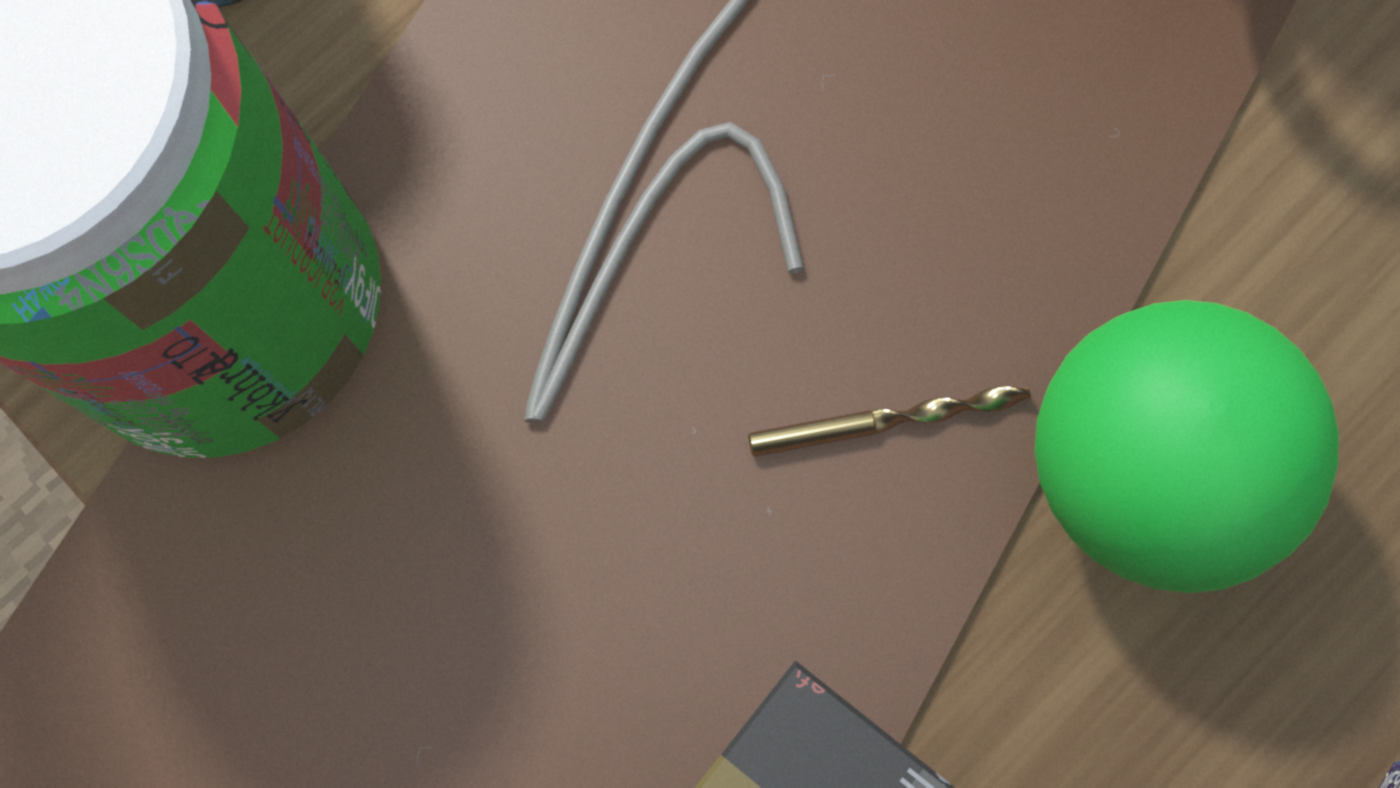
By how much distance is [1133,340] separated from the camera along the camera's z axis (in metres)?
0.357

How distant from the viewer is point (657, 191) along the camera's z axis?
43.3 centimetres

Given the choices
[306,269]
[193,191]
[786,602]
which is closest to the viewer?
[193,191]

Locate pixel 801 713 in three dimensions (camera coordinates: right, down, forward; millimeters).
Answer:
(15, 46, 234)

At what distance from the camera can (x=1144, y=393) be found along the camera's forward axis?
1.141ft

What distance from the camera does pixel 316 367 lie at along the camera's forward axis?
0.402 metres

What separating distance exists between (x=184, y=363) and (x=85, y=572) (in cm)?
9.4

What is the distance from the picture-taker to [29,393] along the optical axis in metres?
0.437

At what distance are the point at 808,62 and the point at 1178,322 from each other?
0.138 meters

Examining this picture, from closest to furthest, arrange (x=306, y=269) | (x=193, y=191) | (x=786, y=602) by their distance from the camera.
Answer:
(x=193, y=191)
(x=306, y=269)
(x=786, y=602)

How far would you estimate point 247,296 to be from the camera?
1.158ft

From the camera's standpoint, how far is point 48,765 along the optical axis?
40.6cm

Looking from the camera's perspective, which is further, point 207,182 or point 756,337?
point 756,337

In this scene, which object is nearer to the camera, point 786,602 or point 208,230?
point 208,230

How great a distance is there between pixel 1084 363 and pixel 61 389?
0.228 m

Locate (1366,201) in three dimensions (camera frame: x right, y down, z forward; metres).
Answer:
(0.174, -0.050, 0.425)

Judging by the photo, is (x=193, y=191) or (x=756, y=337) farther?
(x=756, y=337)

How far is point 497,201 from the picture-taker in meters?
0.440

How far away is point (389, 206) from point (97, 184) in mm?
145

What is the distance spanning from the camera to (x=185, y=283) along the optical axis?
1.082 ft

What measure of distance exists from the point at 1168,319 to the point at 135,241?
0.217 m

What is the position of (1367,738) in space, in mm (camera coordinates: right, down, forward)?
(159, 82, 388)
